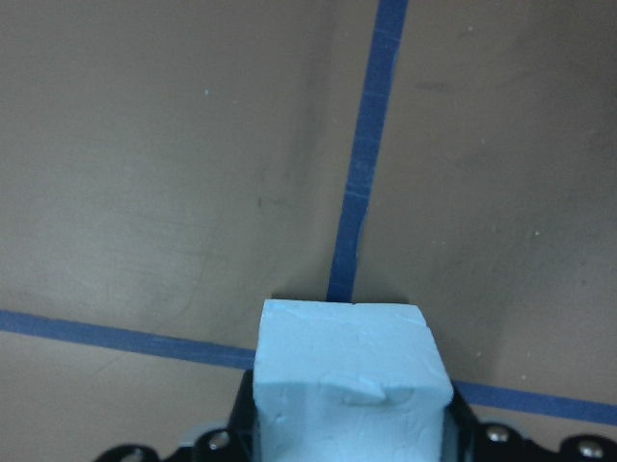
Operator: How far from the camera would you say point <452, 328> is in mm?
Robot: 183
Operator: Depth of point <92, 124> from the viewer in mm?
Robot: 167
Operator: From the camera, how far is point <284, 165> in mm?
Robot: 169
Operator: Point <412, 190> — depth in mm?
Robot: 170
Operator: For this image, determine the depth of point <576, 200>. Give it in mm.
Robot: 169
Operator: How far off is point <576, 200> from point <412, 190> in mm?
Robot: 62
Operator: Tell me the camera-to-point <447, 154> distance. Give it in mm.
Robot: 166
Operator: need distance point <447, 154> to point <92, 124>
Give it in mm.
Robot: 133
